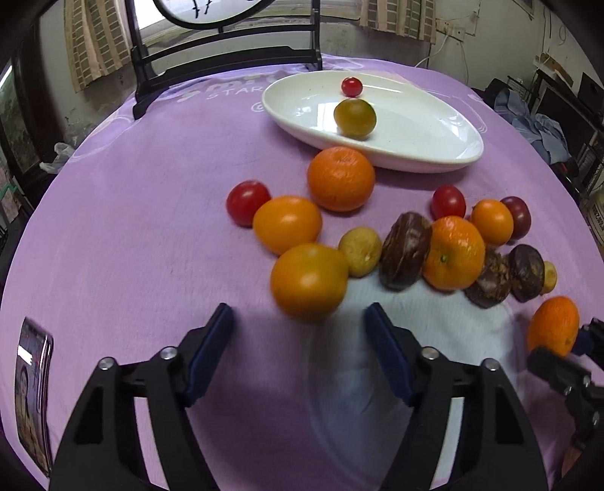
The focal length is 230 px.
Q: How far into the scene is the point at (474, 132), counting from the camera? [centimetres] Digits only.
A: 18.8
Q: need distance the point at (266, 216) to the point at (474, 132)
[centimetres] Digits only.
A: 26.2
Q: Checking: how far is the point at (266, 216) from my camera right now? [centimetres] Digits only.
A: 12.3
